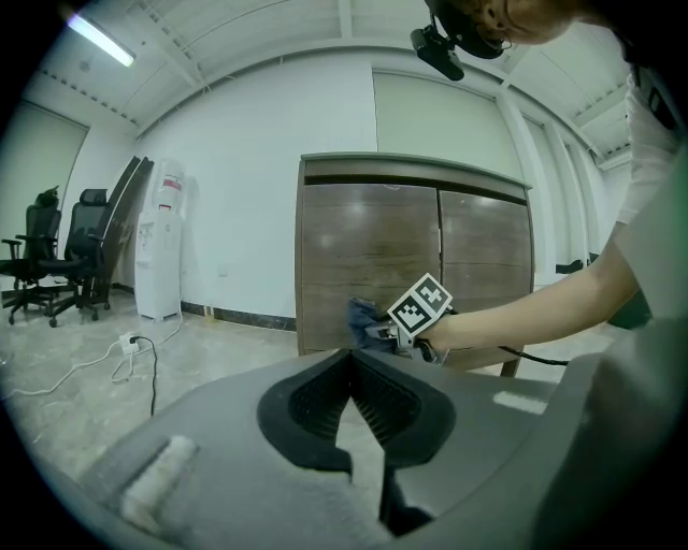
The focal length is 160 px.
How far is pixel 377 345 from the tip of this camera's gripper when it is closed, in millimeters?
281

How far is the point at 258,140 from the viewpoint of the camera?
92.4cm

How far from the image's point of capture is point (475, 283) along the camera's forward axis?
0.375 meters

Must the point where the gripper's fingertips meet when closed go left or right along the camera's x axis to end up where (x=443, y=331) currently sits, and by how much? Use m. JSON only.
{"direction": "right", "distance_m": 0.160}

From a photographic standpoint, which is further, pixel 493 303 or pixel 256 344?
pixel 256 344

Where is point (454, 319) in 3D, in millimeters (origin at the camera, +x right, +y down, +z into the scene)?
(187, 83, 242)

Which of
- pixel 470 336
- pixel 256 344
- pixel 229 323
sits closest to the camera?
pixel 470 336

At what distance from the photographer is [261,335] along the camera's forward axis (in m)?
0.877

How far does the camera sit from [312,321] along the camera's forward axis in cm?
40.6

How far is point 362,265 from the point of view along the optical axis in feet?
1.293

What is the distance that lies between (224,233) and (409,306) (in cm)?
124.5

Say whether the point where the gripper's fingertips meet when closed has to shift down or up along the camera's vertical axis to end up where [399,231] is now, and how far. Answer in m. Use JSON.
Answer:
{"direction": "up", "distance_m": 0.153}

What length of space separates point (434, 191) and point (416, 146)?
3.557 ft

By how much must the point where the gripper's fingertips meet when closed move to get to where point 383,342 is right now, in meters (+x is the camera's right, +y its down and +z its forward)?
(0.079, 0.110, 0.239)

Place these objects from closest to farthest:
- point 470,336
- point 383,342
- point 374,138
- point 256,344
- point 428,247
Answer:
point 470,336 → point 383,342 → point 428,247 → point 256,344 → point 374,138

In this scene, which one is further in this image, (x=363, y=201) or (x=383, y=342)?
(x=363, y=201)

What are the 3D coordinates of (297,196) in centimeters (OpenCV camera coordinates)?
(-12.6, -19.8, 39.3)

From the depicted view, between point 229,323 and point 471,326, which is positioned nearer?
point 471,326

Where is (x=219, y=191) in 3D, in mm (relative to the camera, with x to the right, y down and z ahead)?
(-938, -597, 961)

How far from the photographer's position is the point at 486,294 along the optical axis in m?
0.372

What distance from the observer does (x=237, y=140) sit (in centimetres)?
93.2

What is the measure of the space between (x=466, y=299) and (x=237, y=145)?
1680 mm

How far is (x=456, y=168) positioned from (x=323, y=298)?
1.713 ft

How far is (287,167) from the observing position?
3.034ft

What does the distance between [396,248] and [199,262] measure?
1.392 meters

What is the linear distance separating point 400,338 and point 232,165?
1.480m

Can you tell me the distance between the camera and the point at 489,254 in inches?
14.50
